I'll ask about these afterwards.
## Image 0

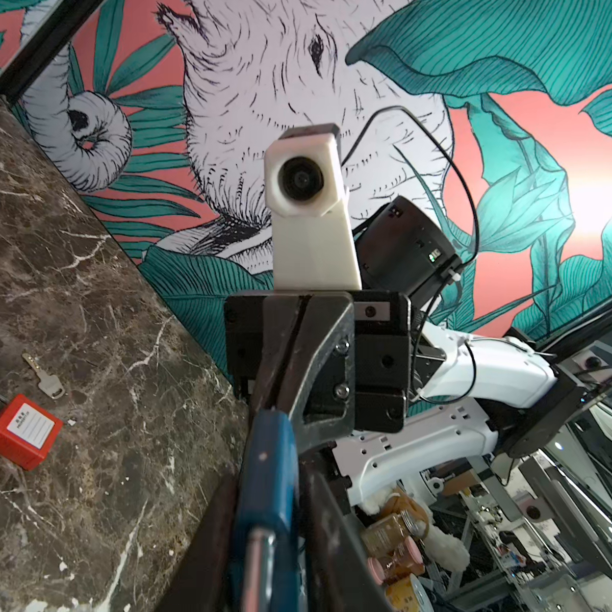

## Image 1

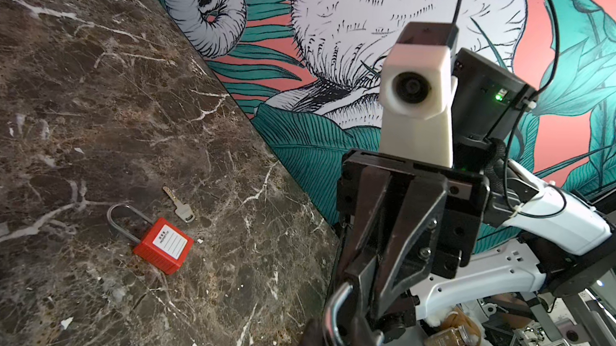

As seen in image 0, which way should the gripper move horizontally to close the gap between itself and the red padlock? left
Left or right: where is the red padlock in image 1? left
